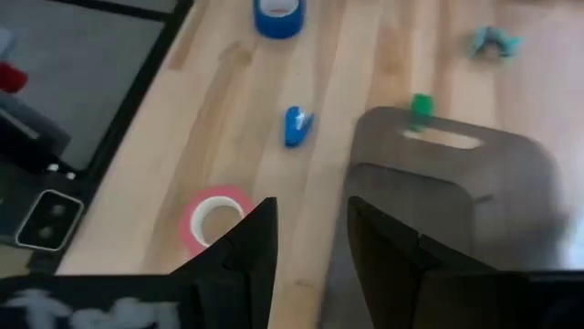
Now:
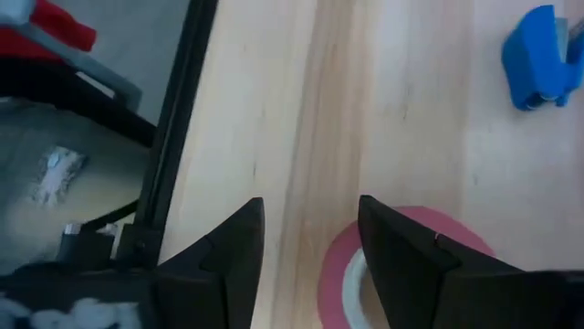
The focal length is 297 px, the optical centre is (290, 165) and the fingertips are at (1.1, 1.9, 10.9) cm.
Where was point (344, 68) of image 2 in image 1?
[216, 118]
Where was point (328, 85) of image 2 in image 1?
[207, 126]
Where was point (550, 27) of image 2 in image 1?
[295, 115]
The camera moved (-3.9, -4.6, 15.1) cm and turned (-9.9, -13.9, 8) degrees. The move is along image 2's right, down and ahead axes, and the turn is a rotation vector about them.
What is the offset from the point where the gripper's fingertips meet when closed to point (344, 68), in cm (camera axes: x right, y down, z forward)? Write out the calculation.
Match in image 1: (216, 118)
Lens distortion: small
With the camera's turn undone = (216, 118) rotated by (9.9, 13.9, -8) degrees = (279, 72)
Disparity in x = 279 - 344 = -65 px
Pixels from centre = 279 - 290 = -11 px
Depth = (focal length · move right - pixels from centre · move ahead) / disparity = (297 · (-3.9) - (-11) · 15.1) / (-65) = (-1158.3 - (-166.1)) / (-65) = -992.2 / (-65) = 15.3 cm
Right of the camera = (x - centre x) · depth / focal length = (344 - 290) · 15.3 / 297 = 2.8 cm
Down from the camera = (y - centre y) · depth / focal length = (68 - 165) · 15.3 / 297 = -5.0 cm
Offset = (right, down, depth) - fingertips = (2.8, -5.0, 15.3) - (1.1, 1.9, 10.9) = (1.7, -6.9, 4.4) cm
Between the fingers? no
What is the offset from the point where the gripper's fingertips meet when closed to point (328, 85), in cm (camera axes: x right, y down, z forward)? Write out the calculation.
Match in image 1: (207, 126)
Lens distortion: small
With the camera's turn undone = (207, 126) rotated by (9.9, 13.9, -8) degrees = (271, 82)
Disparity in x = 271 - 328 = -57 px
Pixels from centre = 271 - 290 = -19 px
Depth = (focal length · move right - pixels from centre · move ahead) / disparity = (297 · (-3.9) - (-19) · 15.1) / (-57) = (-1158.3 - (-286.9)) / (-57) = -871.4 / (-57) = 15.3 cm
Right of the camera = (x - centre x) · depth / focal length = (328 - 290) · 15.3 / 297 = 2.0 cm
Down from the camera = (y - centre y) · depth / focal length = (85 - 165) · 15.3 / 297 = -4.1 cm
Offset = (right, down, depth) - fingertips = (2.0, -4.1, 15.3) - (1.1, 1.9, 10.9) = (0.9, -6.0, 4.4) cm
Between the fingers? no
